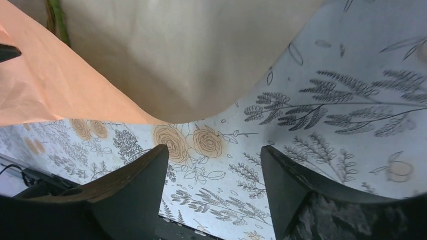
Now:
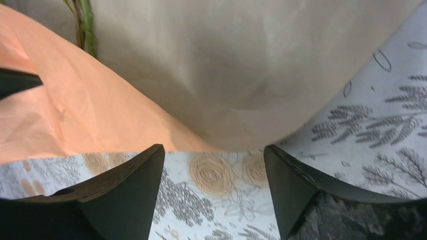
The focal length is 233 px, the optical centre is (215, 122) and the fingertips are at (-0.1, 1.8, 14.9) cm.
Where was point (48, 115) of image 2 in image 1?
[32, 83]
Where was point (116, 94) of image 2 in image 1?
[83, 69]
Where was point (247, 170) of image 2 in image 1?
[197, 142]
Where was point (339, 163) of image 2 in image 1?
[266, 142]
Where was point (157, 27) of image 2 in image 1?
[113, 6]
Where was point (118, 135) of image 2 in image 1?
[88, 104]
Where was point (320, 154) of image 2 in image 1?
[252, 133]
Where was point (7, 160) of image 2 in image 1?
[6, 124]
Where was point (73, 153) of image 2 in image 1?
[61, 117]
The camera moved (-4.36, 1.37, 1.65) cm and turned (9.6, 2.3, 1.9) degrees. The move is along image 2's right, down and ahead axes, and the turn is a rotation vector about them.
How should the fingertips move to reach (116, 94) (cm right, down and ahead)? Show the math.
In image 1: (83, 69)
Lens distortion: small
Without the rotation = (83, 69) rotated by (-9.6, -2.3, -1.9) degrees = (72, 113)
Shift in x = 72 - 116 = -44 px
Pixels from centre = 72 - 215 = -143 px
Depth = (focal length * move right - pixels from centre * move ahead) / shift = (233 * (-4.36) - (-143) * 1.65) / (-44) = (-1015.88 - (-235.95)) / (-44) = -779.93 / (-44) = 17.7 cm
Right of the camera = (x - centre x) * depth / focal length = (116 - 215) * 17.7 / 233 = -7.5 cm
Down from the camera = (y - centre y) * depth / focal length = (94 - 122) * 17.7 / 233 = -2.1 cm
Offset = (right, down, depth) - fingertips = (-7.5, -2.1, 17.7) - (-0.1, 1.8, 14.9) = (-7.4, -3.9, 2.8) cm
If I closed now, would that point be between the fingertips? no
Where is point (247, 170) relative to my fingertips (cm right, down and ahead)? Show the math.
In image 1: (197, 142)
Lens distortion: small
Without the rotation = (197, 142) rotated by (-9.6, -2.3, -1.9) degrees = (188, 183)
Shift in x = 188 - 247 = -59 px
Pixels from centre = 188 - 215 = -27 px
Depth = (focal length * move right - pixels from centre * move ahead) / shift = (233 * (-4.36) - (-27) * 1.65) / (-59) = (-1015.88 - (-44.55)) / (-59) = -971.33 / (-59) = 16.5 cm
Right of the camera = (x - centre x) * depth / focal length = (247 - 215) * 16.5 / 233 = 2.3 cm
Down from the camera = (y - centre y) * depth / focal length = (170 - 122) * 16.5 / 233 = 3.4 cm
Offset = (right, down, depth) - fingertips = (2.3, 3.4, 16.5) - (-0.1, 1.8, 14.9) = (2.4, 1.6, 1.6) cm
If I closed now, would that point be between the fingertips? no
